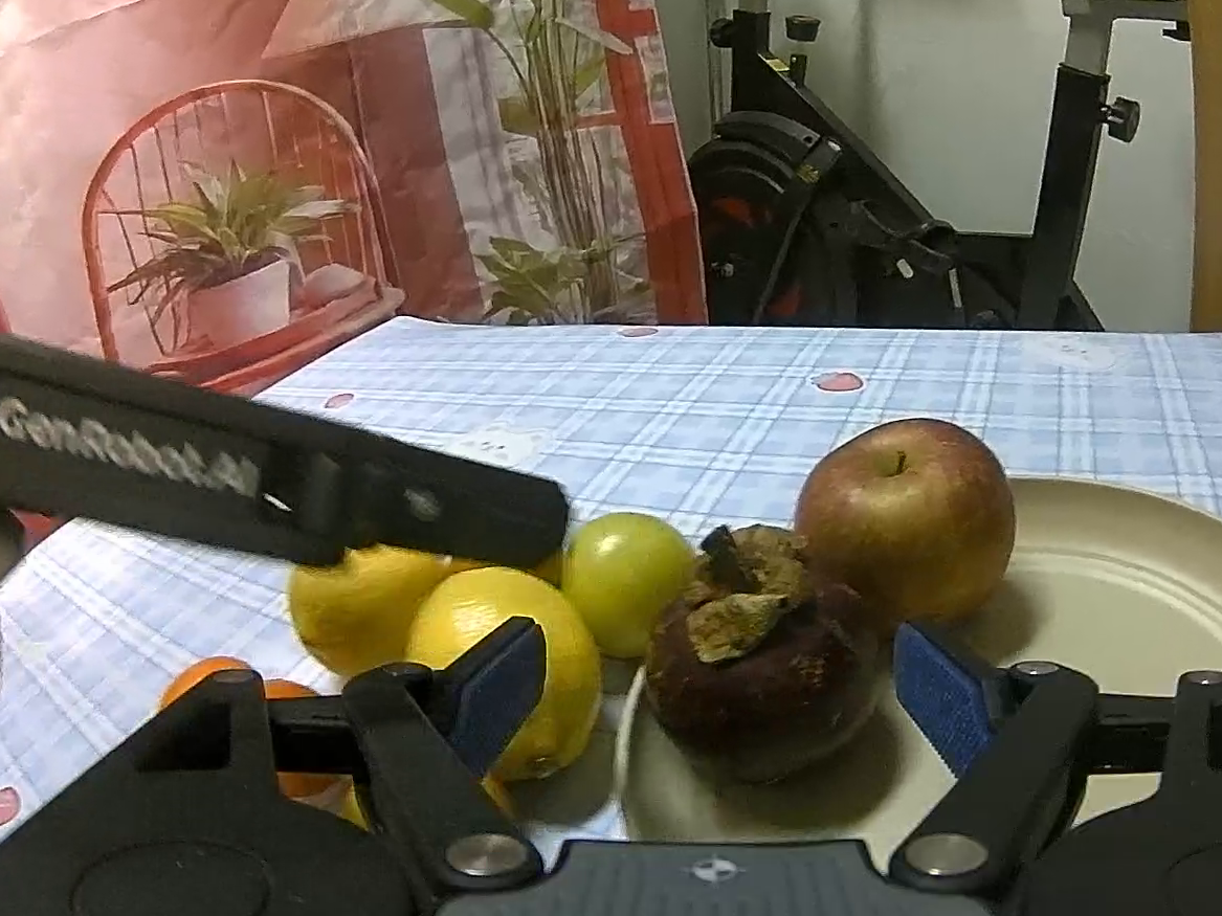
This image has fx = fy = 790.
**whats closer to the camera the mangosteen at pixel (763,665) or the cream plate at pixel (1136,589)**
The mangosteen

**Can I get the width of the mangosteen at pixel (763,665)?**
5.2 centimeters

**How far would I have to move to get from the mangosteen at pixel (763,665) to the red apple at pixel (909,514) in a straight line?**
6.0 centimeters

